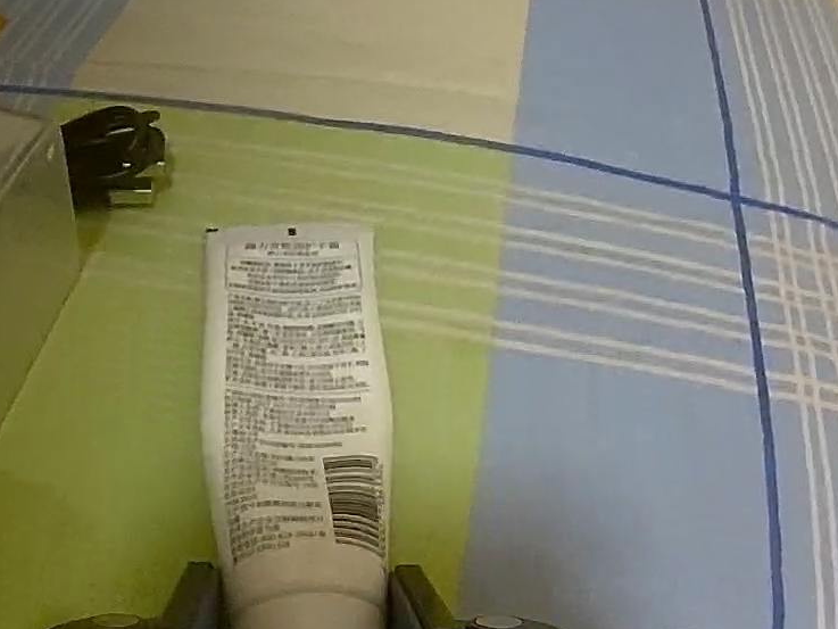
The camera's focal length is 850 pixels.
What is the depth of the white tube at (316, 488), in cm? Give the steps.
True span ~ 3.1 cm
Edge pixels: (209, 490), (389, 488)
Span in the image = sqrt((389 - 209)**2 + (490 - 488)**2) = 180 px
Distance = focal length * true span / span in the image = 850 * 3.1 / 180 = 14.6 cm
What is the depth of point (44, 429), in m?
0.196
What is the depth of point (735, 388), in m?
0.204
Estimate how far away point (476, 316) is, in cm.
21.6
